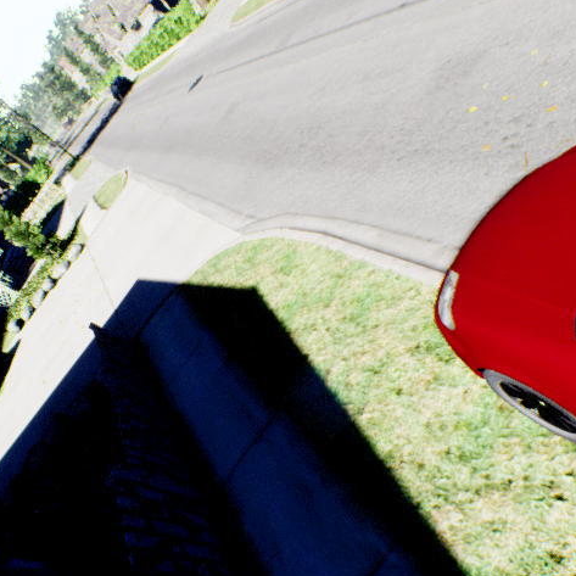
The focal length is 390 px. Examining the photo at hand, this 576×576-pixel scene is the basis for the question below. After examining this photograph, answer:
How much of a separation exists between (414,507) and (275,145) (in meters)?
7.40

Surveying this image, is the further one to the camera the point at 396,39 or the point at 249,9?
the point at 249,9

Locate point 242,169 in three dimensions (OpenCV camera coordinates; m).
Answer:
(-1.05, -2.66, 8.97)

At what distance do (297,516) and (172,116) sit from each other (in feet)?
61.2

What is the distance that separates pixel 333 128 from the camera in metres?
7.24

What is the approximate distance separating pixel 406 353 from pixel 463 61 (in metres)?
4.59

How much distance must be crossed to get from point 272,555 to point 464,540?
1.68 metres

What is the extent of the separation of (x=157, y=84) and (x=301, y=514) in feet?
103

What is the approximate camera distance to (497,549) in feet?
8.13

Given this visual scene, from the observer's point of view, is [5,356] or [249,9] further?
[249,9]

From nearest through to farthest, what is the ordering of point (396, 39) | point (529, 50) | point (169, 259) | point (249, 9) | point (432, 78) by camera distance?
point (529, 50) → point (432, 78) → point (396, 39) → point (169, 259) → point (249, 9)

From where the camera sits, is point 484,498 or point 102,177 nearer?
point 484,498

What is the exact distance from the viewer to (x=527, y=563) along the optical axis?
2360 millimetres

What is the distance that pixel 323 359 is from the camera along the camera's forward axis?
426 centimetres

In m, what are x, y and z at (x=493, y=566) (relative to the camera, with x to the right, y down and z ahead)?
(1.29, 1.76, 2.44)

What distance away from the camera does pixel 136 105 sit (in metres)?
30.1

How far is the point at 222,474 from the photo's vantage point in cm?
426

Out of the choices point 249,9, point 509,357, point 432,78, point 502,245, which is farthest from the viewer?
point 249,9

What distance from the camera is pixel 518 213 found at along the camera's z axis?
2.70 m

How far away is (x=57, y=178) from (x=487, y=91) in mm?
49470

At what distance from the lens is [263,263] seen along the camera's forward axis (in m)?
6.10

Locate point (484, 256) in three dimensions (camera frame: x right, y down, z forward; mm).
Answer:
(1290, -200, 2672)

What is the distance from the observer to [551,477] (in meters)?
2.53
